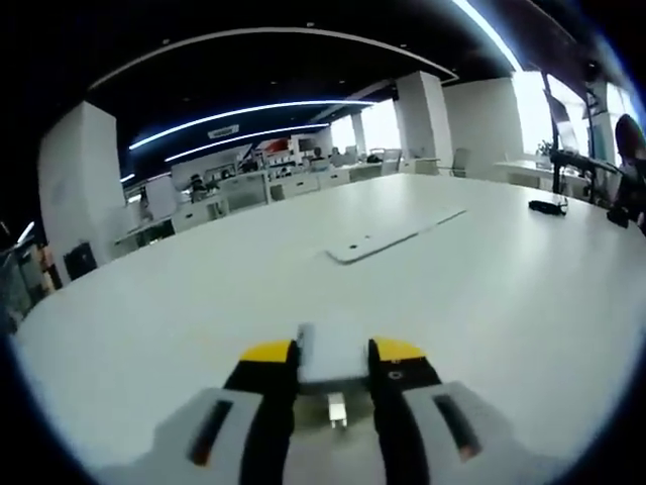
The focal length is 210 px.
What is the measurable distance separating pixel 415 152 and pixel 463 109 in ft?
6.092

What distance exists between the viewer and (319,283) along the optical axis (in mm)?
220

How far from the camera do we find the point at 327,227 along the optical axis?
1.251ft

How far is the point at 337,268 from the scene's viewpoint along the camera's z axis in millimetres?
244

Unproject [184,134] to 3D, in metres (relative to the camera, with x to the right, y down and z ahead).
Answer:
(-3.618, -2.673, 3.958)

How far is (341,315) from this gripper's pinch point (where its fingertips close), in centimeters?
4.5

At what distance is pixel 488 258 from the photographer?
192mm

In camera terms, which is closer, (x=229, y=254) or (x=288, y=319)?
(x=288, y=319)

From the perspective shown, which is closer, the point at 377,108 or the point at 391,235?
the point at 391,235

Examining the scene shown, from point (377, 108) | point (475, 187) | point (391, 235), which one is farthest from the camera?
point (377, 108)

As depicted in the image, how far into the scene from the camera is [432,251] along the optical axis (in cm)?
23.8

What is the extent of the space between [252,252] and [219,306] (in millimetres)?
144

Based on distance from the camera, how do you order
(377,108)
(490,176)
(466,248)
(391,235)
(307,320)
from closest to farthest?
(307,320), (466,248), (391,235), (490,176), (377,108)

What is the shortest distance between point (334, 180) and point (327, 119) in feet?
14.679

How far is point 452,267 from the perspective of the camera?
0.643 ft

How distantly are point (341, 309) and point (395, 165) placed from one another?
2552mm

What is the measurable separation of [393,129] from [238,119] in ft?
13.218

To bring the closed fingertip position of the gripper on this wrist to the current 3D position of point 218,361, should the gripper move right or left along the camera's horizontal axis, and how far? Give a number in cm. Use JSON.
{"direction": "left", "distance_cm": 8.2}

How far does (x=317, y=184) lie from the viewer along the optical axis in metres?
2.275

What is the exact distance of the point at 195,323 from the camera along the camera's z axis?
0.577 feet

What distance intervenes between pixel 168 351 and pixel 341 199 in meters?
0.554

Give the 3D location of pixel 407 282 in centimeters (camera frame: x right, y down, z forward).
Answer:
(7.6, 3.9, 19.1)

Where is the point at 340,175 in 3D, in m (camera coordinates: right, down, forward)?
(0.148, -0.775, 2.426)

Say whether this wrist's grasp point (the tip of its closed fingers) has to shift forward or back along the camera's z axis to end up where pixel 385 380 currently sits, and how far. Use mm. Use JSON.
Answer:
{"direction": "back", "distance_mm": 61}

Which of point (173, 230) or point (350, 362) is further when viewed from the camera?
point (173, 230)

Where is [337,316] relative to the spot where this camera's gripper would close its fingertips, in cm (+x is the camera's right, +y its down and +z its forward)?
(1.0, 1.1, 4.2)

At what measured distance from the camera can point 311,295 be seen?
0.201m
